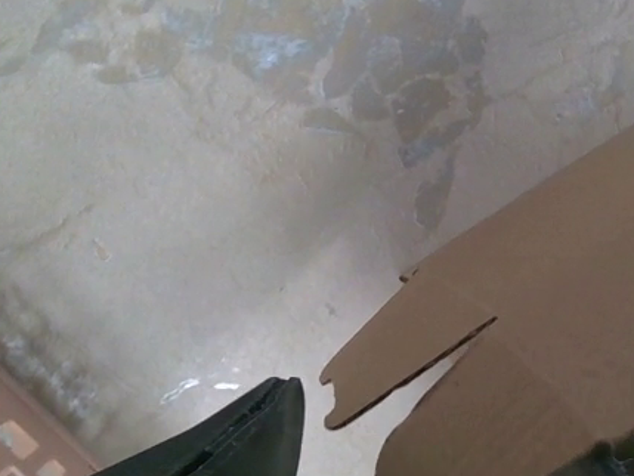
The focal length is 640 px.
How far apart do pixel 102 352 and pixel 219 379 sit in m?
0.046

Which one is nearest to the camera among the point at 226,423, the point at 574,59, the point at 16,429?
the point at 226,423

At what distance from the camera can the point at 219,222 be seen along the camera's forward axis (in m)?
0.271

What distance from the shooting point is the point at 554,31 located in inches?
10.62

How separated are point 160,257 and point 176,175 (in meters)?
0.034

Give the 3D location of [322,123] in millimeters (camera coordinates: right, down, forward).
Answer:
(4, -47, 271)

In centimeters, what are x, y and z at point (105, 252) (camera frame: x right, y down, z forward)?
(-8.1, 0.6, 27.2)

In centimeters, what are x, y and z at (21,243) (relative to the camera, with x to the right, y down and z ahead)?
(-11.1, 0.3, 27.2)

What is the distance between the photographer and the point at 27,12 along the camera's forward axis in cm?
27.2

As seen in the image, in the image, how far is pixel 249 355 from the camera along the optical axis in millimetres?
272

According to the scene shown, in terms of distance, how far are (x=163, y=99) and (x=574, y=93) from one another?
0.564ft

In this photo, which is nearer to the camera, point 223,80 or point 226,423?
point 226,423

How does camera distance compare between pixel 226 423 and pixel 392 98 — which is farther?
pixel 392 98

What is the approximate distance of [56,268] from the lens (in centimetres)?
27.2

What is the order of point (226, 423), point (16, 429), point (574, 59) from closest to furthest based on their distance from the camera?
point (226, 423) → point (16, 429) → point (574, 59)

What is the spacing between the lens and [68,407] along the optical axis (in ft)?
0.893

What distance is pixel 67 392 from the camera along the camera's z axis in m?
0.272

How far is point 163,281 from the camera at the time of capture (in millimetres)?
272

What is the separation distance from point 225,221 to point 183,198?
0.018 metres

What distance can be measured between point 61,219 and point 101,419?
0.080 metres

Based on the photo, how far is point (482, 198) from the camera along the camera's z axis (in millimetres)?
270

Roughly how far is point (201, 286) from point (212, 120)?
0.067 meters
